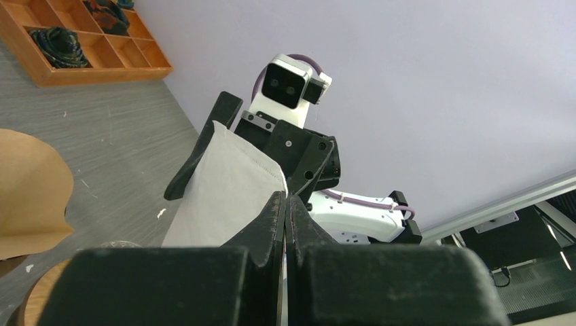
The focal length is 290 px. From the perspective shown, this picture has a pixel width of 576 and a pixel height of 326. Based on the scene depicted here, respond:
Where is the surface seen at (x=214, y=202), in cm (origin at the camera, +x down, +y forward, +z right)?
(2.5, 19.6, -4.9)

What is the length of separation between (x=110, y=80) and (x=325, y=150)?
585 millimetres

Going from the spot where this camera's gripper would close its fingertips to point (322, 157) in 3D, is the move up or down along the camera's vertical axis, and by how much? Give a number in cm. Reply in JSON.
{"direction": "up", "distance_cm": 2.4}

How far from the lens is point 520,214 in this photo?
0.82 m

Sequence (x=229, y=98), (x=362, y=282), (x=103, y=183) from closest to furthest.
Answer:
1. (x=362, y=282)
2. (x=229, y=98)
3. (x=103, y=183)

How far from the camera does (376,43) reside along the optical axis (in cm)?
69.3

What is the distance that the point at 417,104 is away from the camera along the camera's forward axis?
712 millimetres

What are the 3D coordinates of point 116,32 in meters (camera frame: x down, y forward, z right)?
(-0.301, 0.662, -0.390)

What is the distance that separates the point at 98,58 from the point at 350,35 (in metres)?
0.57

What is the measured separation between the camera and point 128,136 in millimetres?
619

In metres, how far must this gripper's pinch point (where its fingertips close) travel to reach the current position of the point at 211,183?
0.07

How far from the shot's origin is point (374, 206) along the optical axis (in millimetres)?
470

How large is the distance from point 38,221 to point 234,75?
621 millimetres

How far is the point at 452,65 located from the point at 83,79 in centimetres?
78.7

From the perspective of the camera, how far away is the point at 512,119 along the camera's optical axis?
0.68m

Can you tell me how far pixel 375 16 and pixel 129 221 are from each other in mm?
681

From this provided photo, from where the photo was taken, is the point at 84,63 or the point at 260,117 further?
the point at 84,63

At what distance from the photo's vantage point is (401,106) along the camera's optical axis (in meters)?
0.72

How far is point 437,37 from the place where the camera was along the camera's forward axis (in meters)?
0.66

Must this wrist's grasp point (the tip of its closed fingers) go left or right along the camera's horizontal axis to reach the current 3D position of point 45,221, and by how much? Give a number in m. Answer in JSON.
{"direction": "left", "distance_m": 0.200}

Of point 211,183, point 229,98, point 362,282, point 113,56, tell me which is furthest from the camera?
point 113,56

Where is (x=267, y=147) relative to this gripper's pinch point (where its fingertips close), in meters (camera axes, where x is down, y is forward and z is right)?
(-0.034, 0.134, -0.017)

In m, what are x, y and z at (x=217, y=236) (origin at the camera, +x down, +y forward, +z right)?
(0.046, 0.187, -0.045)

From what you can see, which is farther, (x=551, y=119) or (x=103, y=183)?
(x=551, y=119)

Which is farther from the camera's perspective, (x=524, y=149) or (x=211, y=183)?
(x=524, y=149)

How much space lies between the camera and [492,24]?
63.1 cm

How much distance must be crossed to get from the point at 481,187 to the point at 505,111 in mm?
193
